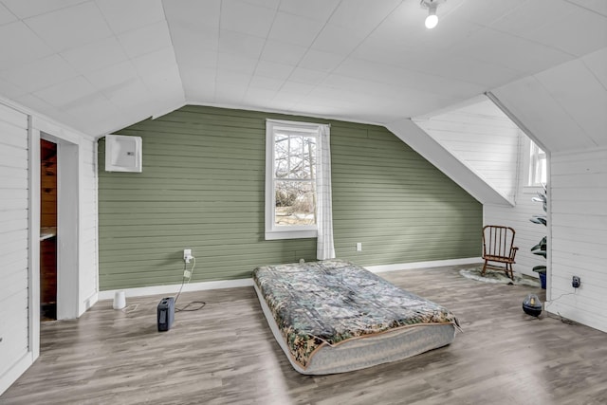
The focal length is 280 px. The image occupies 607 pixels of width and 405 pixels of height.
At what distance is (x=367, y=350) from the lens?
2133mm

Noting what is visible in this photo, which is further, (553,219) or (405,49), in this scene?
(553,219)

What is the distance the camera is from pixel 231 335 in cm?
259

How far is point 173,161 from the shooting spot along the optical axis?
3.64 meters

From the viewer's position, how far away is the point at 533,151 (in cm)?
468

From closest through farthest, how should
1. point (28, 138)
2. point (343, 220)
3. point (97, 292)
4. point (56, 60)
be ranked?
point (56, 60), point (28, 138), point (97, 292), point (343, 220)

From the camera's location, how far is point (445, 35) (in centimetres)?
200

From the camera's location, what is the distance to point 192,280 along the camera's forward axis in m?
3.74

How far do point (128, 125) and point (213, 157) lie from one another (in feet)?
3.39

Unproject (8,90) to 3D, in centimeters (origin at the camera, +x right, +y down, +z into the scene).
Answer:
(-186, -70, 179)

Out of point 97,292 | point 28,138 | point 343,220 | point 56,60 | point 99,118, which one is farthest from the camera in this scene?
point 343,220

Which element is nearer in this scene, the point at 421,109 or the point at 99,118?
the point at 99,118

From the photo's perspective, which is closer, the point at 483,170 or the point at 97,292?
the point at 97,292

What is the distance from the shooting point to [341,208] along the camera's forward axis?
175 inches

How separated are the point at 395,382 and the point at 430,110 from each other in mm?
3235

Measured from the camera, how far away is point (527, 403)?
1.75 m

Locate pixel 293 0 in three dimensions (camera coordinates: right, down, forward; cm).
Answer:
(-6, -119, 167)

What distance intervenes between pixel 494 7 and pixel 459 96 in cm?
169

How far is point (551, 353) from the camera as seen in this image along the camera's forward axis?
7.57 feet

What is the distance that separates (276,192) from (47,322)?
2843 mm

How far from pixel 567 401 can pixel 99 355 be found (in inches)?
130

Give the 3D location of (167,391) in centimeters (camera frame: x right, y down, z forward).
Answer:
(-88, 122, 184)

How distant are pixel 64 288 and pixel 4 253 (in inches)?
47.1
